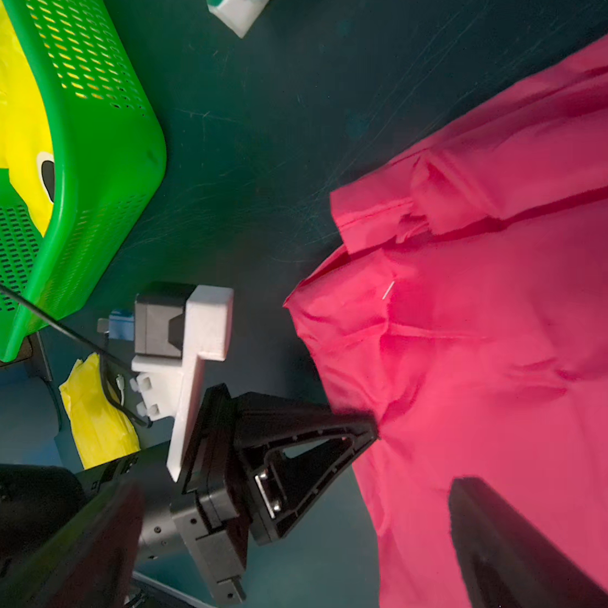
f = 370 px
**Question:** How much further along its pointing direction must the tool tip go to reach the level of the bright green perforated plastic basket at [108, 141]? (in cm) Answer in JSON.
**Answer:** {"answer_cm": 20.3}

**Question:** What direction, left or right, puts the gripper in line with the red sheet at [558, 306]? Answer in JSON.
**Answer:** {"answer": "right"}

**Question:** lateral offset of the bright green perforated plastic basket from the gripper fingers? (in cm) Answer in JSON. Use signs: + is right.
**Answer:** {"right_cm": -11.9}

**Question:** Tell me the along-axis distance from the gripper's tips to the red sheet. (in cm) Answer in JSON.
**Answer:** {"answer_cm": 6.7}

